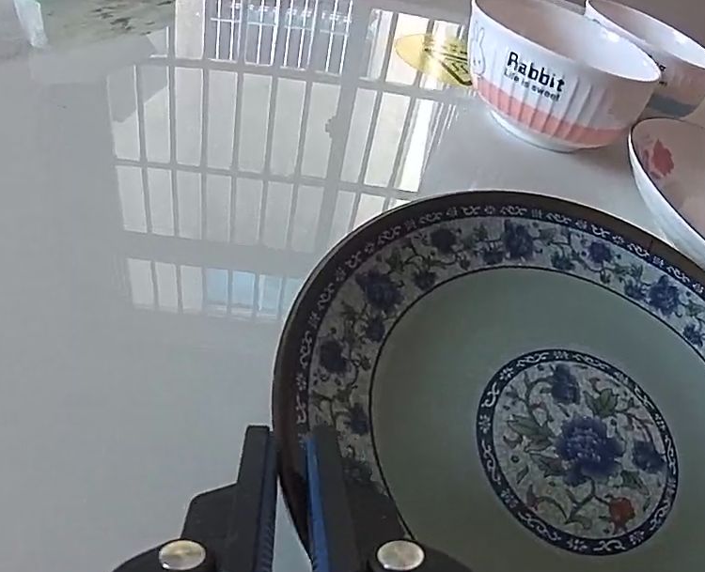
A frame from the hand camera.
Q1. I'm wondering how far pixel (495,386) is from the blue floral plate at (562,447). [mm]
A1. 30 mm

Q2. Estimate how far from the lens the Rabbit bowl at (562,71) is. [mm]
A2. 252 mm

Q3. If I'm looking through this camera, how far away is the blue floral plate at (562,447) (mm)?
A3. 168 mm

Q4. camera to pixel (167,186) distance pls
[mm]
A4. 226 mm

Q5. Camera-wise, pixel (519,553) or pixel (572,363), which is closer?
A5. pixel (519,553)

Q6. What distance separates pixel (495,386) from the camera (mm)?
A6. 179 mm

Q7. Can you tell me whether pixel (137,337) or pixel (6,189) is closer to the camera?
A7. pixel (137,337)

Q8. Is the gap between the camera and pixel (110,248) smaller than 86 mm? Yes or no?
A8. no

